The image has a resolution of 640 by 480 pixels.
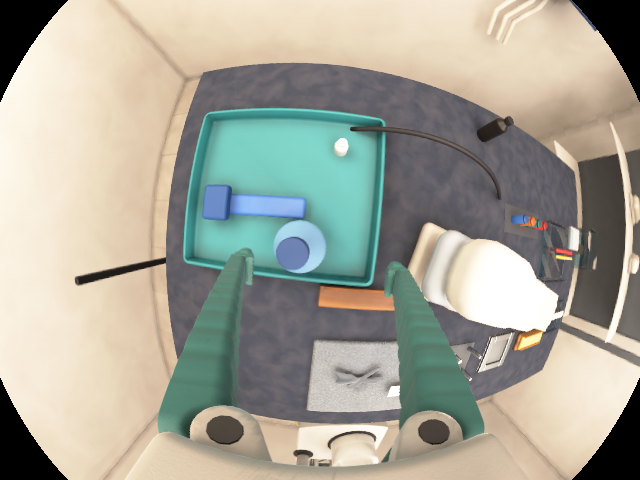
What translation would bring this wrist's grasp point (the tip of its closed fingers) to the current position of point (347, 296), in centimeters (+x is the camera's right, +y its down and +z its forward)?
(6.0, 7.8, 14.3)

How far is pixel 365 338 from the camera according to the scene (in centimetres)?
46.0

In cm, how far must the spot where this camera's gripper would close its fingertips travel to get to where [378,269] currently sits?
20.0

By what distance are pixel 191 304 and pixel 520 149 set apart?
3.676 feet

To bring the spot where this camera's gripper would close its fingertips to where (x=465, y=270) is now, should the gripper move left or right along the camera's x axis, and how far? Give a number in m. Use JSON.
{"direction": "right", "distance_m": 0.208}

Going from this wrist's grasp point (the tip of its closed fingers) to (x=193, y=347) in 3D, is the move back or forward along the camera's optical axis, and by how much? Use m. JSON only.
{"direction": "back", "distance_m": 0.232}

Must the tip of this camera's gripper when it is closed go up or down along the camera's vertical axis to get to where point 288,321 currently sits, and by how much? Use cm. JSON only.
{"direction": "down", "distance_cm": 14.3}

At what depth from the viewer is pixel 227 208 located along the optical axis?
1.311 ft

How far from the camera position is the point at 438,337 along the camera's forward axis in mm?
92

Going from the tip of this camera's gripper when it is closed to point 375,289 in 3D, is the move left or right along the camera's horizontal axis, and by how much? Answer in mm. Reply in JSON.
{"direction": "right", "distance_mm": 123}

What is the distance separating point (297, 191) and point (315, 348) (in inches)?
14.13

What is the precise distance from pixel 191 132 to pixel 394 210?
1.803ft

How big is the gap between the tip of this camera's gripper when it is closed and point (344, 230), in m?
0.163

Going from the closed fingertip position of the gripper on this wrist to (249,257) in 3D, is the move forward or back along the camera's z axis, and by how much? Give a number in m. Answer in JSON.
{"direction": "back", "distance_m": 0.045}

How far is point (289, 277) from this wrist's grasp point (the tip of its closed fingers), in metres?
0.125

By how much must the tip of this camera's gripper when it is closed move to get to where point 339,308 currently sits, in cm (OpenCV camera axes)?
(4.4, 11.0, 15.6)

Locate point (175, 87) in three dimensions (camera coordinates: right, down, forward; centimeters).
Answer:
(-109.6, -115.7, 102.1)

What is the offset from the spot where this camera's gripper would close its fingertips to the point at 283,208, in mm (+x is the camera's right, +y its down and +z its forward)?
(-74, -109, 119)

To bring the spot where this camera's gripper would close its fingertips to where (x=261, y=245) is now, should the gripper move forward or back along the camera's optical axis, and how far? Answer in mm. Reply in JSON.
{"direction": "forward", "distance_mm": 142}

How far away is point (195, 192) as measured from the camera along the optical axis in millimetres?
417
